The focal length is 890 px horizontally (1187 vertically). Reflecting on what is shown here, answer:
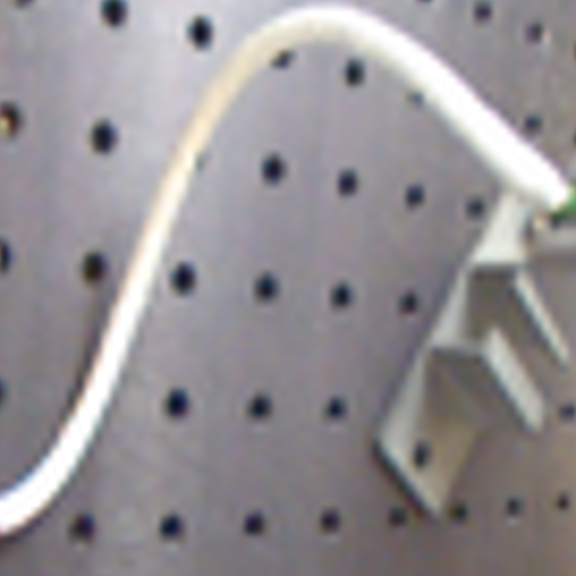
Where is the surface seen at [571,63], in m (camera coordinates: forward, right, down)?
(0.306, 0.102, -0.061)

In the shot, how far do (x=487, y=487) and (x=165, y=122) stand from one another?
0.140 m

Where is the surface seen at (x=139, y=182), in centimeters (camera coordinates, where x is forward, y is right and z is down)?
(22.7, -3.8, -2.0)

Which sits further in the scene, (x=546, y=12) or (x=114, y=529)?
(x=546, y=12)

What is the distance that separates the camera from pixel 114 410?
0.737 feet

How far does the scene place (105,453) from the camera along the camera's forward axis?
0.224m

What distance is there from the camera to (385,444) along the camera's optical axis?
0.263 metres

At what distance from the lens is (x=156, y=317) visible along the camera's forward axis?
0.230 metres

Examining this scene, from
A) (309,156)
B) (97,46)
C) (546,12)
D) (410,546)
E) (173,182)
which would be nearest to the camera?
(173,182)

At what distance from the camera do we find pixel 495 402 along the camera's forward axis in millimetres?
263

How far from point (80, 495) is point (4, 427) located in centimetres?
2.4

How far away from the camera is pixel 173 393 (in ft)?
0.808

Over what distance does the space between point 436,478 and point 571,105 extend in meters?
0.114

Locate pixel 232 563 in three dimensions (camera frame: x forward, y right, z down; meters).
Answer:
(0.242, -0.016, 0.057)

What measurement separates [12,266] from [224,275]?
0.190ft

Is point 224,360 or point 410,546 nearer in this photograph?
point 224,360

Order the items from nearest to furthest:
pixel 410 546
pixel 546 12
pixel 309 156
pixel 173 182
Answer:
1. pixel 173 182
2. pixel 309 156
3. pixel 410 546
4. pixel 546 12

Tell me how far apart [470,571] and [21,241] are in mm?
165

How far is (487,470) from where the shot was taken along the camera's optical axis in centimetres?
28.8

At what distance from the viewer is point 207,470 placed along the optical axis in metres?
0.238

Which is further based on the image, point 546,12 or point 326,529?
point 546,12

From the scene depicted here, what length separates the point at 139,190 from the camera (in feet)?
0.746

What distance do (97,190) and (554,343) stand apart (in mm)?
142
